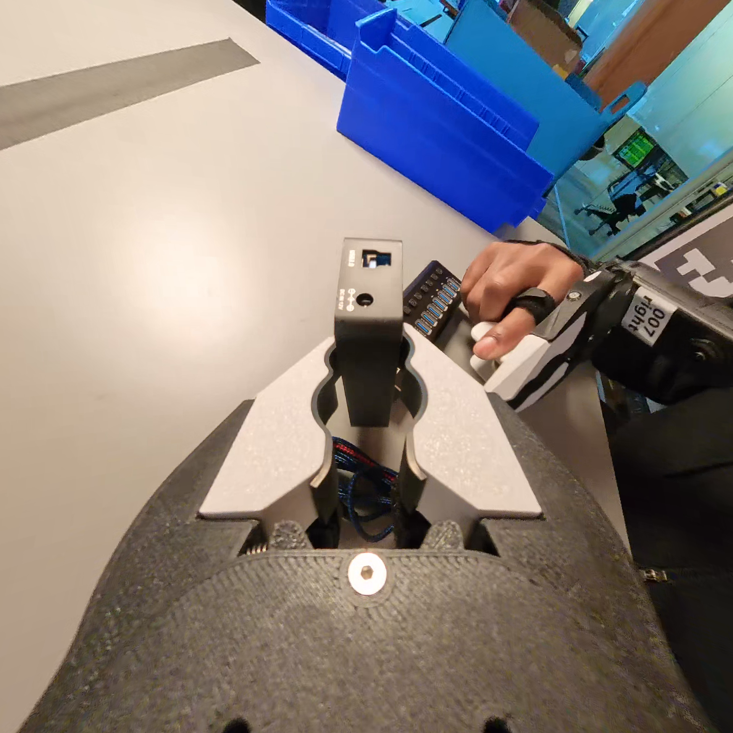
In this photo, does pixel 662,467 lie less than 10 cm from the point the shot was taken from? no
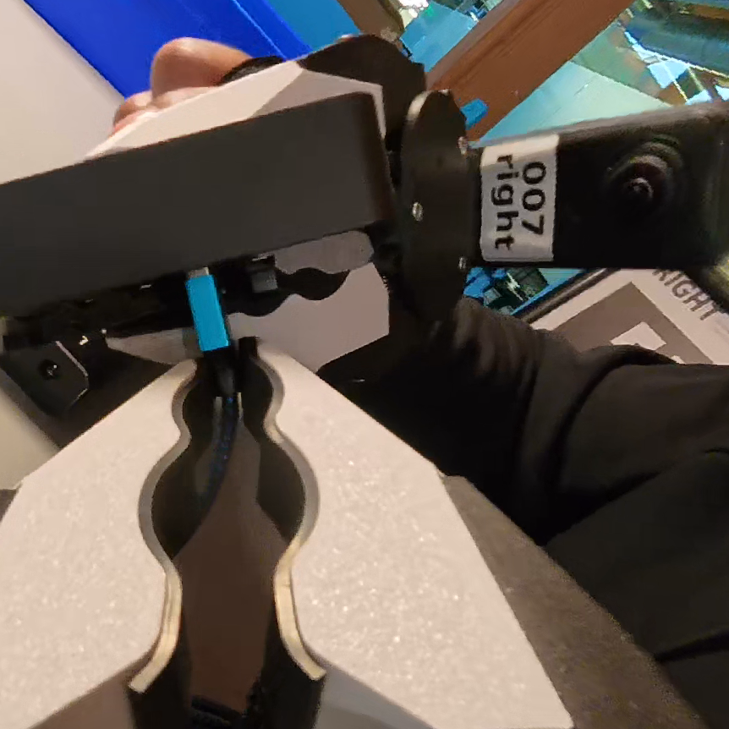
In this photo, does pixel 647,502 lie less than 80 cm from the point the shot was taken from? yes
